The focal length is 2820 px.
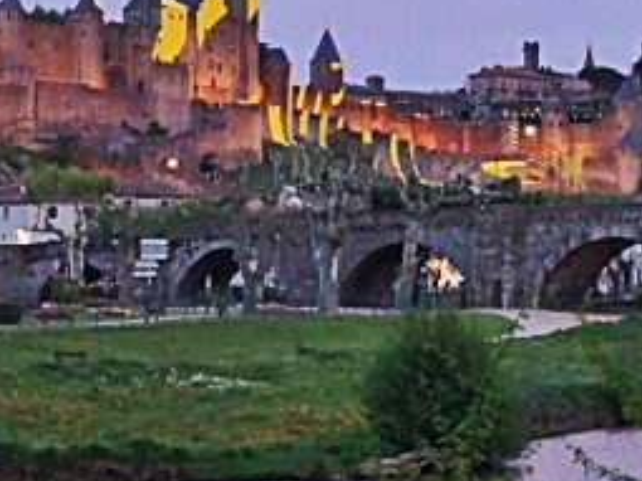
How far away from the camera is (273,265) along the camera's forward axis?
262 feet

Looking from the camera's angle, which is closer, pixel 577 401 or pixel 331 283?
pixel 577 401

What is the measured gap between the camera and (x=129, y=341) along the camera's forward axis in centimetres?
4938

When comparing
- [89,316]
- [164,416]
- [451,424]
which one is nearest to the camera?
[451,424]

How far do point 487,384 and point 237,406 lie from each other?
945 centimetres

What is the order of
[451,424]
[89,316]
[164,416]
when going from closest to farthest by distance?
[451,424] → [164,416] → [89,316]

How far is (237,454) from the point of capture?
108 feet

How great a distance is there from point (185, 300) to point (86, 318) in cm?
1829

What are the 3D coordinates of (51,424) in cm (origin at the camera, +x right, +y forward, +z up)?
(-344, 3589, -235)

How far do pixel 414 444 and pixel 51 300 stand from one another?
4446cm

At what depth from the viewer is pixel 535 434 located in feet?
124

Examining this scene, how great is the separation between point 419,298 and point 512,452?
123 ft

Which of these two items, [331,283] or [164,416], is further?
[331,283]

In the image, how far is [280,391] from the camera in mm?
41136

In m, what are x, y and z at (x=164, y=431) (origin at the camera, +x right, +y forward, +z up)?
(-1.96, 35.38, -2.40)

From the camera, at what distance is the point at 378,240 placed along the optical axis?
75.2m

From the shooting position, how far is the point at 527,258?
232 feet

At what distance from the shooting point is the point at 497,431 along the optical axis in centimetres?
3107

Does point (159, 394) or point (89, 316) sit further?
point (89, 316)

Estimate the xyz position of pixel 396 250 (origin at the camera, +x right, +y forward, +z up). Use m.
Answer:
(2.01, 75.83, -0.27)

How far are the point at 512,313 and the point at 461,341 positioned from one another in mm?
34518

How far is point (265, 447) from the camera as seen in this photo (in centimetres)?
3367

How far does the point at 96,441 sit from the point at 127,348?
49.4 feet
